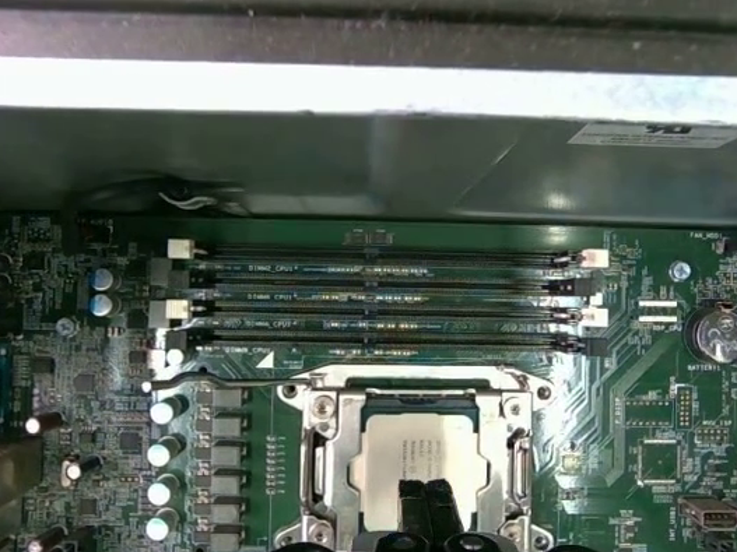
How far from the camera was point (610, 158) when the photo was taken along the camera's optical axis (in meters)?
0.120

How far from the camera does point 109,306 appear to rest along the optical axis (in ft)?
0.648

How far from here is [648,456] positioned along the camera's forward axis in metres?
0.204

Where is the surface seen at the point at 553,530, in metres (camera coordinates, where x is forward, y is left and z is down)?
(0.202, -0.069, 0.095)

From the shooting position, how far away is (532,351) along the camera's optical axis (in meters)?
0.204

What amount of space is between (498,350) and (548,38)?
157 millimetres

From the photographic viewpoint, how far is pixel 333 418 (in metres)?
0.199

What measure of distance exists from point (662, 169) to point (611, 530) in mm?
144

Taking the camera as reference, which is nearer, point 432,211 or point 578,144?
point 578,144

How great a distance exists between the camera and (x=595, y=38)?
5.8 centimetres

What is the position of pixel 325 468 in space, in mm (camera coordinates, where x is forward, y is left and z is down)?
(196, 15, 69)

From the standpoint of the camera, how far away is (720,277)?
0.207 meters

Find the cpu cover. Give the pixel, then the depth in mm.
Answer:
(320,461), 197 mm

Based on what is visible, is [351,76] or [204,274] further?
[204,274]

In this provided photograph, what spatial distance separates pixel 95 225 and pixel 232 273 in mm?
54

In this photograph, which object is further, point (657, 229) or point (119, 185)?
point (657, 229)

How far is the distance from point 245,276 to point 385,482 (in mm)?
90

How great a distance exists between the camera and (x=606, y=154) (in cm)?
11.6
